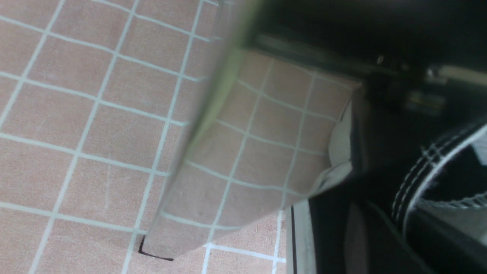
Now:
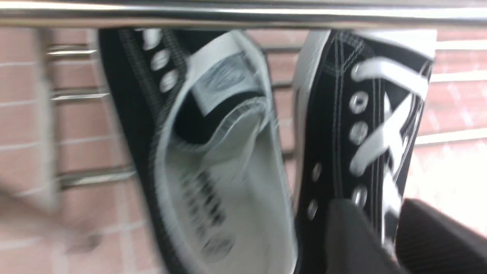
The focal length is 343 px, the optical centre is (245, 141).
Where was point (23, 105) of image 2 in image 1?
[152, 68]
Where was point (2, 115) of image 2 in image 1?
[128, 71]
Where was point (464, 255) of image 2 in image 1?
on the gripper
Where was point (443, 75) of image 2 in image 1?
out of view
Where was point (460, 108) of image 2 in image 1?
out of view
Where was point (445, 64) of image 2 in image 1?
out of view
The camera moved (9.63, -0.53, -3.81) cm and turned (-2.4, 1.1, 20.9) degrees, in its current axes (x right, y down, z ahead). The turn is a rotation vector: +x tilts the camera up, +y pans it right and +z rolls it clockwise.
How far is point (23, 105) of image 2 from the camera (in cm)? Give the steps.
Same point in image 1: (152, 68)
Lens distortion: small
Without the rotation = (152, 68) rotated by (2.4, -1.1, -20.9) degrees = (121, 93)
Disparity in x = 121 - 23 = 98 px
Pixels from centre = 121 - 245 = -124 px
Depth = (focal length × move right - pixels from centre × move ahead) / disparity = (343 × 9.63 - (-124) × (-3.81)) / 98 = (3303.09 - 472.44) / 98 = 2830.65 / 98 = 28.9 cm
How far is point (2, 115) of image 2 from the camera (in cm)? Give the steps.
Same point in image 1: (128, 71)
Lens distortion: small
Without the rotation = (128, 71) rotated by (2.4, -1.1, -20.9) degrees = (100, 104)
Disparity in x = 100 - 2 = 98 px
Pixels from centre = 100 - 245 = -145 px
Depth = (focal length × move right - pixels from centre × move ahead) / disparity = (343 × 9.63 - (-145) × (-3.81)) / 98 = (3303.09 - 552.45) / 98 = 2750.64 / 98 = 28.1 cm
